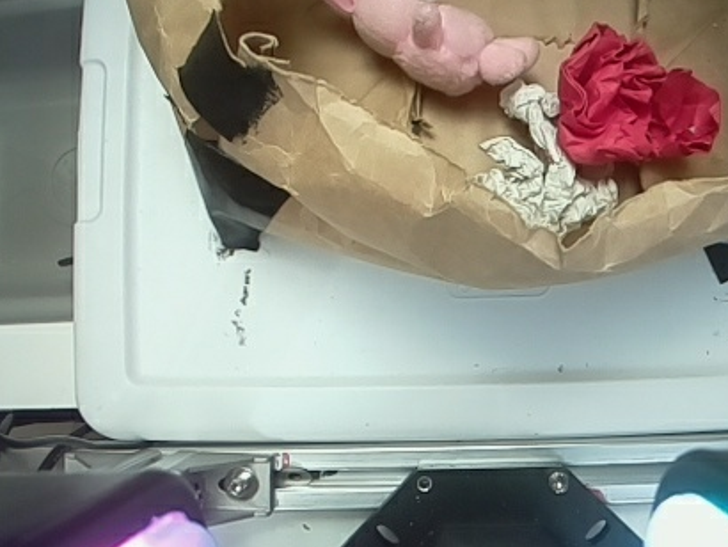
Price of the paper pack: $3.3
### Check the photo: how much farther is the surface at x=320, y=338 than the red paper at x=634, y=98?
The surface at x=320, y=338 is farther by 5.0 cm.

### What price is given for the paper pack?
The paper pack is priced at $3.3.

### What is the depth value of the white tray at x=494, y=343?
Roughly 26.3 cm from the viewpoint.

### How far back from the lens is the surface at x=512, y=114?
25.9 cm.

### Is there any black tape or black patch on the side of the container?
Yes, there are black patches on its side.

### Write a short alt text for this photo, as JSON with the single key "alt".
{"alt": "A worn paper container holding a pink soft toy and crumpled paper, seen from above on a white plastic surface"}

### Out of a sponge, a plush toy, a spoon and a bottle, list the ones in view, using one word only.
Plush

